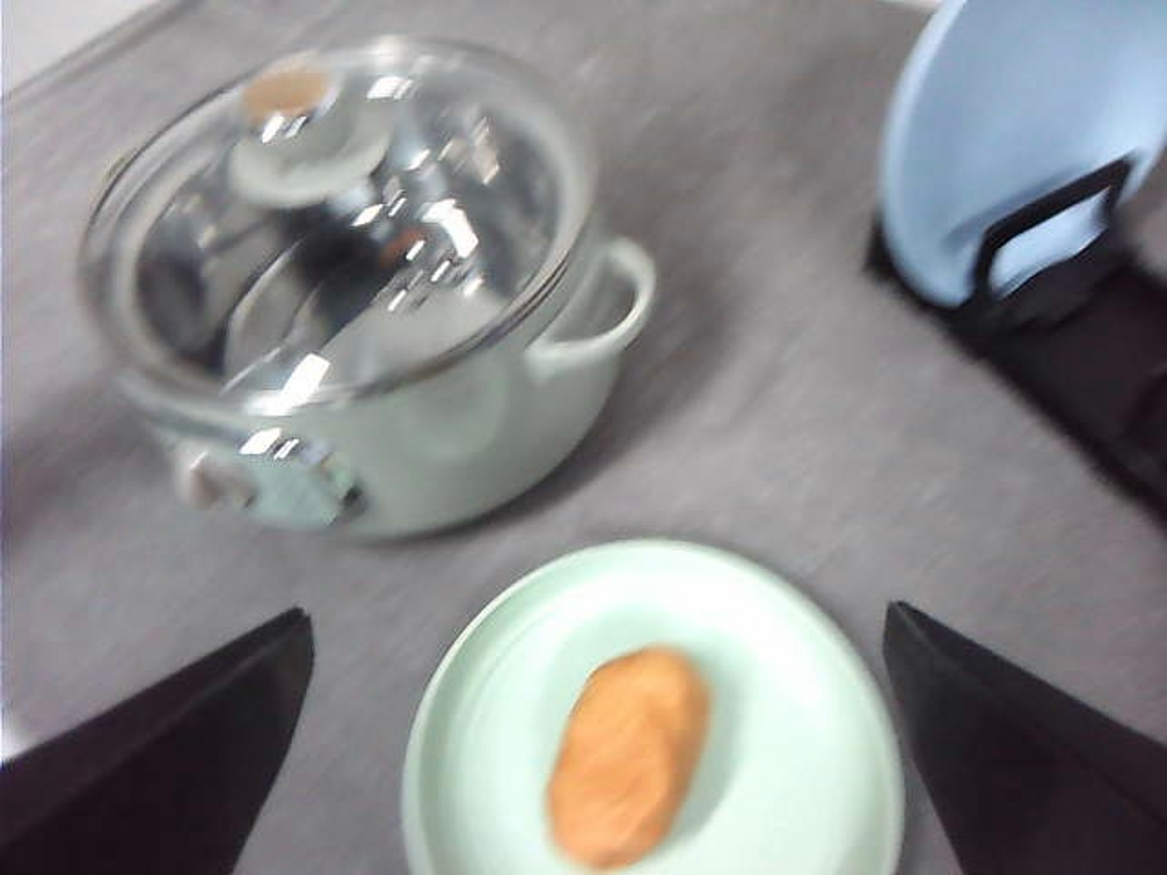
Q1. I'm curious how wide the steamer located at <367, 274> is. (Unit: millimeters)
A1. 229 mm

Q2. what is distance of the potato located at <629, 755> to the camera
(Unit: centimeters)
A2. Its depth is about 31.9 cm.

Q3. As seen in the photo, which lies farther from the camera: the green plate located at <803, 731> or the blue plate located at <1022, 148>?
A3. I'd go with the blue plate.

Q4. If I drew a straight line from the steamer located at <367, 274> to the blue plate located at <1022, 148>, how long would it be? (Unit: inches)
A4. 15.0 in or so.

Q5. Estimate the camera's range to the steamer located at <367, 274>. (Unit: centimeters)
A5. Somewhere near 50.8 cm.

